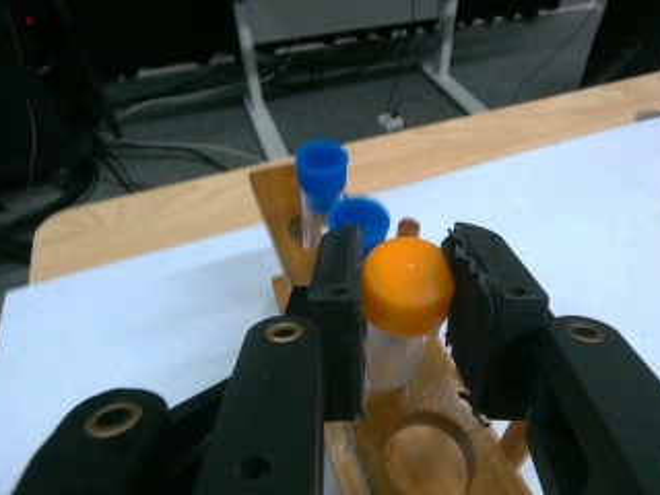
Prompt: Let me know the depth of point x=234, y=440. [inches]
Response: about 2.1 inches

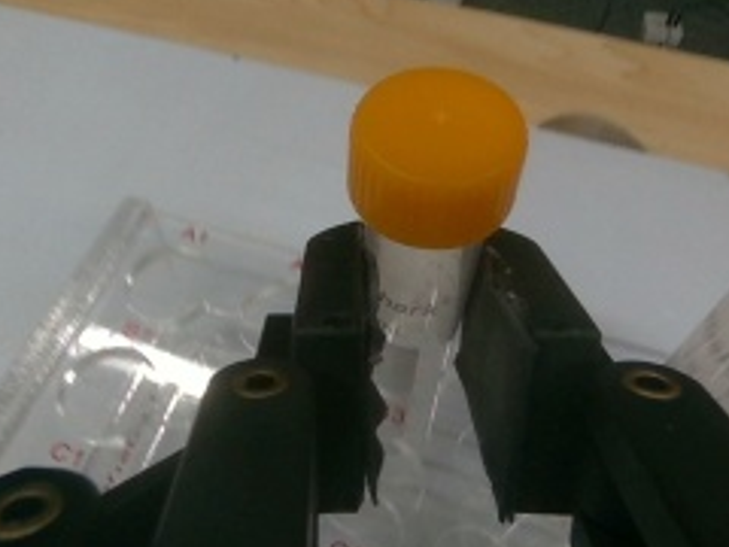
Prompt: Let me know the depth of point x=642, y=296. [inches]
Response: about 8.5 inches

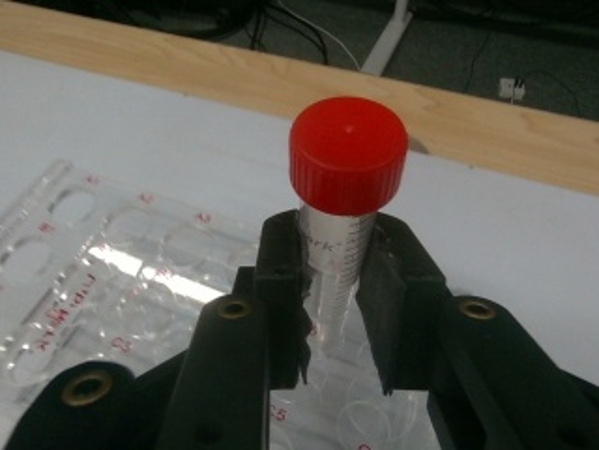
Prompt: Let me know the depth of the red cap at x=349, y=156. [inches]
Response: about 2.3 inches

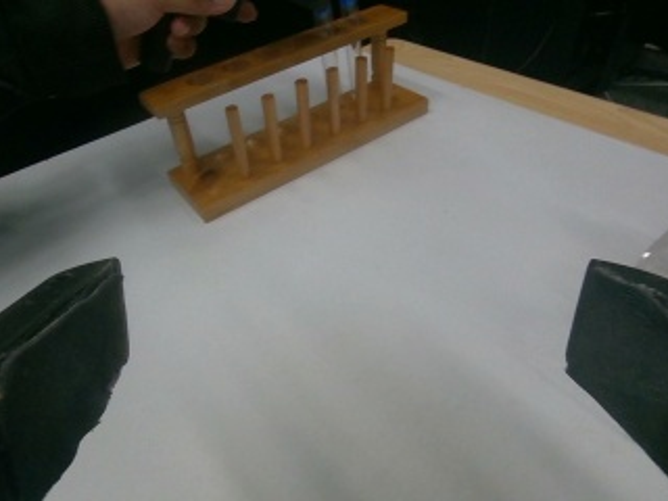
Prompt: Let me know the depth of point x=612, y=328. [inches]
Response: about 3.2 inches

